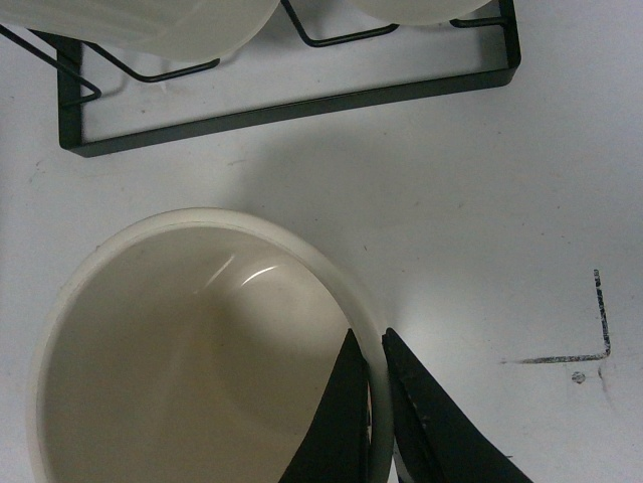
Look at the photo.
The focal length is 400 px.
From the camera, the spot at pixel (133, 126) is more distant than the spot at pixel (359, 276) by 3 centimeters.
The spot at pixel (448, 17) has a depth from the camera of 13 centimeters.
In camera coordinates, the spot at pixel (526, 91) has a depth of 18 centimeters.
